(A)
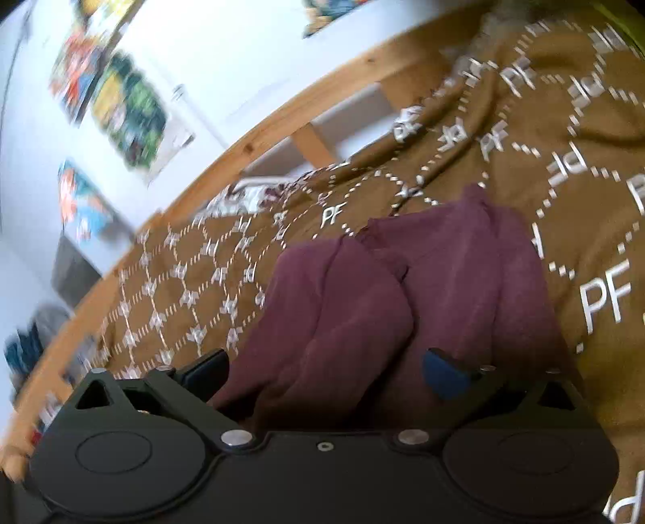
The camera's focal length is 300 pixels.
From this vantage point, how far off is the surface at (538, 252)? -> 5.9 inches
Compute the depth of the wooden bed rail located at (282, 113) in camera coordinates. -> 18.6 inches
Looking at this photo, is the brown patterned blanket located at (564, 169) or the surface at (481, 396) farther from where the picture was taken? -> the brown patterned blanket located at (564, 169)
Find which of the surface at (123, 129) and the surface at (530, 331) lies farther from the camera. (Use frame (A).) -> the surface at (123, 129)
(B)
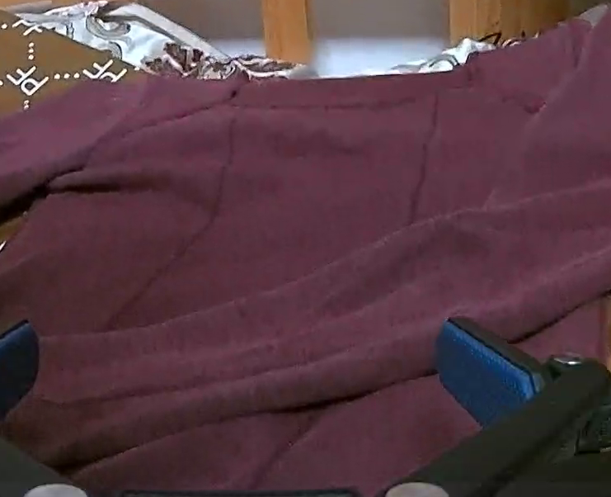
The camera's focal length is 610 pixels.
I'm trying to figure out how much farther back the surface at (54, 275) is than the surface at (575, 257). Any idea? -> 2.8 inches
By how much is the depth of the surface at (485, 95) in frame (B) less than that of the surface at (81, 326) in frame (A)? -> 6.4 inches
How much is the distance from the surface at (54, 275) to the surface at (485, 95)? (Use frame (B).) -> 11.0 inches
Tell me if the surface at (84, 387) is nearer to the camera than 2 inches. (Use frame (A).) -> no
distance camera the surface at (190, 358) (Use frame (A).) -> 15.9 inches
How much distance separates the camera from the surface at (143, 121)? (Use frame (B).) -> 17.3 inches
